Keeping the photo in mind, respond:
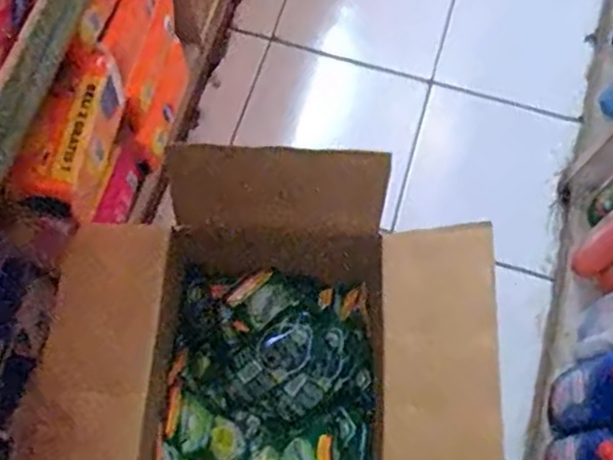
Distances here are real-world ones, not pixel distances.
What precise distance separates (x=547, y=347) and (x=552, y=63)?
0.826 m

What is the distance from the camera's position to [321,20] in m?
1.480

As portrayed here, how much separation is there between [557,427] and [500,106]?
576mm

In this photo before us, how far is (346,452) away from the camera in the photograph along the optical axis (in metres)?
0.823

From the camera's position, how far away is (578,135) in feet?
3.863

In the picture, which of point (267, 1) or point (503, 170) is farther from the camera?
point (267, 1)

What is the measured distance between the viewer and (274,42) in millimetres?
1213

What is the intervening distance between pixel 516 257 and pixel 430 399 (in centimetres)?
46.5

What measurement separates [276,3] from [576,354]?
845 millimetres

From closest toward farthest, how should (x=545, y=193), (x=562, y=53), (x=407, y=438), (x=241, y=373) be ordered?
(x=407, y=438), (x=241, y=373), (x=545, y=193), (x=562, y=53)

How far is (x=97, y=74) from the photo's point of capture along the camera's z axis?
2.493 feet

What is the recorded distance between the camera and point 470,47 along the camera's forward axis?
1.630 meters

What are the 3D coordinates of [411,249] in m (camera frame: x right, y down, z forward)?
(0.119, 0.022, 0.747)

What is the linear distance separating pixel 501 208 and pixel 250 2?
1.986ft

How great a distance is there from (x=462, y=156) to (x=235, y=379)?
22.24 inches

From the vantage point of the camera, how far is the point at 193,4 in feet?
3.539

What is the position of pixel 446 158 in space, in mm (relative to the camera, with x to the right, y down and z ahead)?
(245, -123, 1168)

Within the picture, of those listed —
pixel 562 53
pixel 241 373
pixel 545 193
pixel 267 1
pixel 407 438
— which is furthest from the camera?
pixel 562 53

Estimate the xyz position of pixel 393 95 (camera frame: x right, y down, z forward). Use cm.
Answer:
(16.1, -24.8, 124.5)

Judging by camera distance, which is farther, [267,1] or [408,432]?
[267,1]

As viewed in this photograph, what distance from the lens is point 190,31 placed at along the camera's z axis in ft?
3.566

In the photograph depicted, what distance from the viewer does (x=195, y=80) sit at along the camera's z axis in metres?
1.142

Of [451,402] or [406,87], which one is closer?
[451,402]
